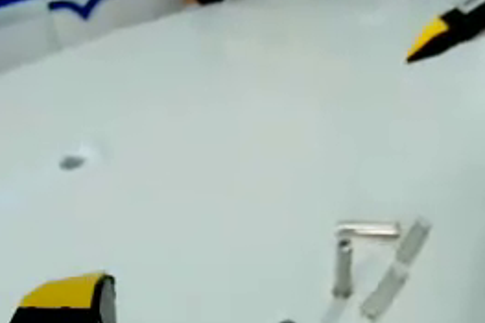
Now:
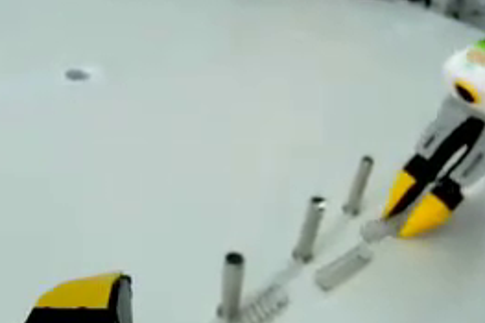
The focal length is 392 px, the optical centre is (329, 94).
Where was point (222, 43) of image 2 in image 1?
[201, 85]
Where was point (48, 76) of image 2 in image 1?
[43, 170]
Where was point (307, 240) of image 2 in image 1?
[343, 279]
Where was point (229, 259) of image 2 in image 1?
out of view
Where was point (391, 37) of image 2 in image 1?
[363, 29]
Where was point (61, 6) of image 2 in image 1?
[34, 87]
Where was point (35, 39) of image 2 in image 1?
[19, 132]
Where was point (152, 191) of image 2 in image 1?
[181, 267]
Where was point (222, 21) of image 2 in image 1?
[194, 59]
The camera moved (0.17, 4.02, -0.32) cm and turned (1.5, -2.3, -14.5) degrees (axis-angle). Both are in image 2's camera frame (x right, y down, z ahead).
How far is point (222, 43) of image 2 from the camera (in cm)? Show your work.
Same point in image 1: (201, 85)
Lens distortion: small
With the camera's turn undone = (201, 85) rotated by (-1.5, 2.3, 14.5) degrees = (223, 66)
Parallax in y = 66 − 43 = 23 px
Pixels from centre = 66 − 94 = -28 px
Depth = (focal length × move down − pixels from centre × move ahead) / parallax = (392 × 4.02 − (-28) × (-0.32)) / 23 = (1575.84 − 8.96) / 23 = 1566.88 / 23 = 68.1 cm
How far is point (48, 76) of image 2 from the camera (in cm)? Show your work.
Same point in image 1: (43, 170)
Lens distortion: too large to triangulate
Depth by eye ≈ 42.0 cm
